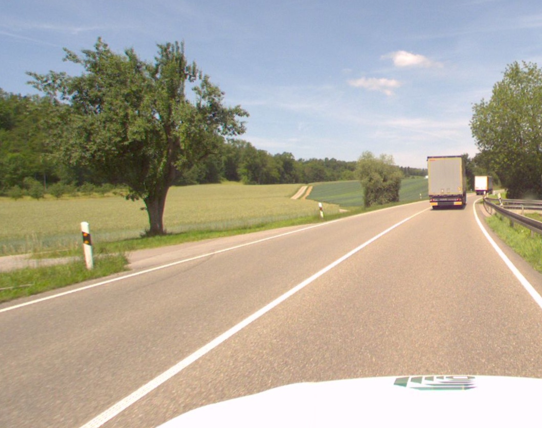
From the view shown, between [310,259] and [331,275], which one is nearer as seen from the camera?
[331,275]

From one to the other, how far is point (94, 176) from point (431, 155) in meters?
20.6

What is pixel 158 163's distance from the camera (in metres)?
31.3

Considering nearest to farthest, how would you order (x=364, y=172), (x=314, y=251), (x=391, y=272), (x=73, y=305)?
(x=73, y=305)
(x=391, y=272)
(x=314, y=251)
(x=364, y=172)

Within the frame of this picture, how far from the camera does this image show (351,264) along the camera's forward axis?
10554 millimetres

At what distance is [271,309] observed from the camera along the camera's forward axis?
6914 mm

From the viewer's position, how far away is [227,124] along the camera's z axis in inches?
1128

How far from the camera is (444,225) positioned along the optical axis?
20.2 metres

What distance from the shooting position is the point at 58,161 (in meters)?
30.4

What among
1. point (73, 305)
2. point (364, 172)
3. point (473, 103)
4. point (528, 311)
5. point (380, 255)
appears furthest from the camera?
point (364, 172)

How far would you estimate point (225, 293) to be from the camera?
8.34m

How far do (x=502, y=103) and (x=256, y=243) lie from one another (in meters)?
34.9

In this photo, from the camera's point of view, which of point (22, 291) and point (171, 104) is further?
point (171, 104)

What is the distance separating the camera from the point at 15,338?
664cm

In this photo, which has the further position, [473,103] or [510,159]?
[473,103]

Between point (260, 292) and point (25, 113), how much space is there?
89.4 feet

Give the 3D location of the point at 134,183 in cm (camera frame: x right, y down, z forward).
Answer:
(-689, -168, 3086)

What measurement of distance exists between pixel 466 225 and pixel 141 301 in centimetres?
1497

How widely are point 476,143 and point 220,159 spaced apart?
27.8m

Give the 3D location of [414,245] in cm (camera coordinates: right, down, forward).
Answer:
(390, 90, 1331)

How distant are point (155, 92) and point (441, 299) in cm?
2775

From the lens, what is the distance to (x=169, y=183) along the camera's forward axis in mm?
32947

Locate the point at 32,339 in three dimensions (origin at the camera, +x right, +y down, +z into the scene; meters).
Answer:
(-2.42, 1.33, 6.60)
